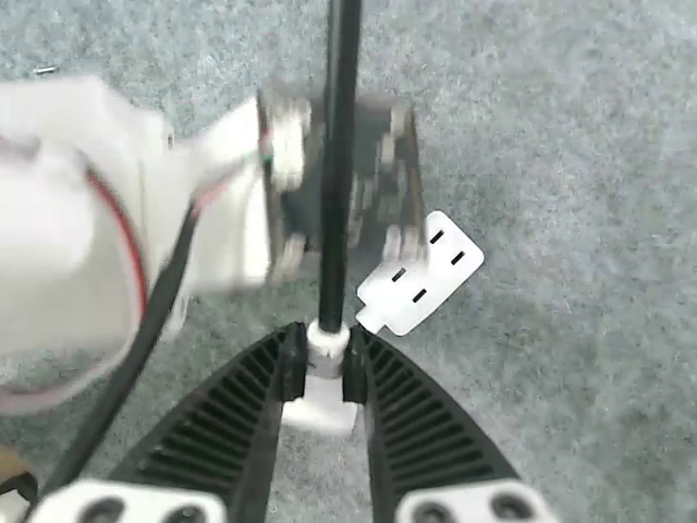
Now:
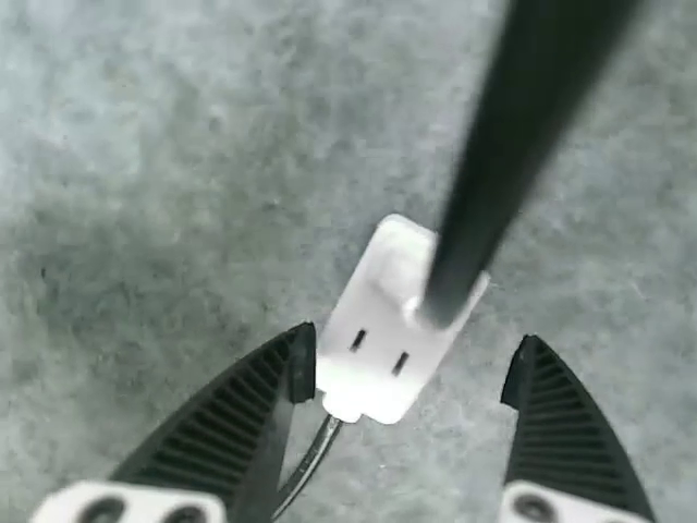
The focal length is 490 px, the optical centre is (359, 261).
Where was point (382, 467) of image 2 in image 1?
hidden
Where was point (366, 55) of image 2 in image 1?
[453, 127]
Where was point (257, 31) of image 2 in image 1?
[399, 94]
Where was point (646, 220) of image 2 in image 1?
[581, 268]
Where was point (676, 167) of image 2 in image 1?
[603, 243]
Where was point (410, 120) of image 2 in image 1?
[466, 168]
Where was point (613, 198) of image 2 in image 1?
[566, 249]
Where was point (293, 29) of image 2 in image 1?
[419, 101]
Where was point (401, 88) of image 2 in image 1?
[466, 150]
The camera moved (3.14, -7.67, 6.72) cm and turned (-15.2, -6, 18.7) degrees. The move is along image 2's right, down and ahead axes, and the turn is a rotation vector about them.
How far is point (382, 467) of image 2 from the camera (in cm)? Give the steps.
Same point in image 1: hidden, so can't triangulate
Estimated depth ≈ 15.4 cm
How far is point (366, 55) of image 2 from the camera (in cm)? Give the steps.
Same point in image 1: (453, 127)
Lens distortion: small
Without the rotation = (453, 127) rotated by (15.2, 6, -18.7) degrees = (443, -68)
Parallax in y = -68 − 55 = -123 px
Pixels from centre = -68 − 261 = -329 px
Depth = (focal length × move down − pixels from centre × move ahead) / parallax = (490 × (-7.67) − (-329) × 6.72) / (-123) = (-3758.3 − (-2210.88)) / (-123) = -1547.42 / (-123) = 12.6 cm
